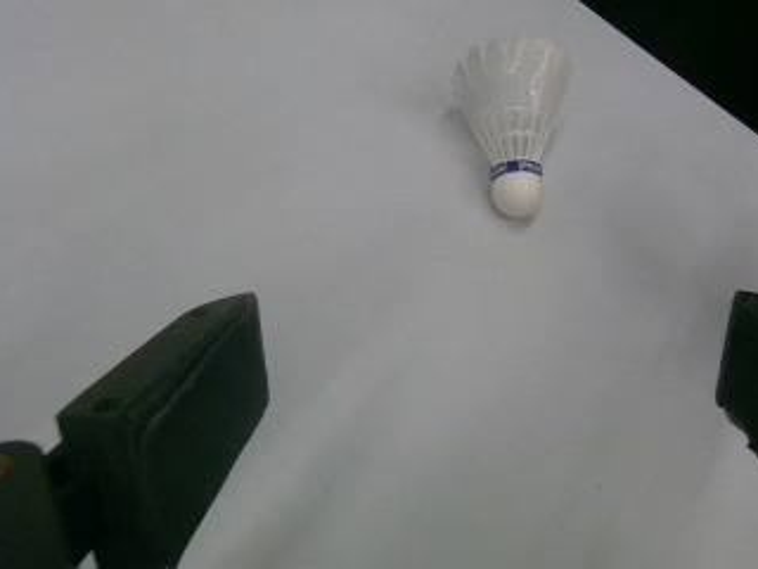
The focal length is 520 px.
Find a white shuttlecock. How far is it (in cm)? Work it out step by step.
Pixel: (512, 74)
Opposite edges: (463, 113), (548, 132)
Apparent span = √((548 − 463)² + (132 − 113)²) = 87 px
Real span ≈ 4.5 cm
Depth = focal length × real span ÷ apparent span = 520 × 4.5 ÷ 87 = 26.9 cm
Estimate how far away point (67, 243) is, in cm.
18.5
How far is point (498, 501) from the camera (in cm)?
18.9
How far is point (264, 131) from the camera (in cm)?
24.0
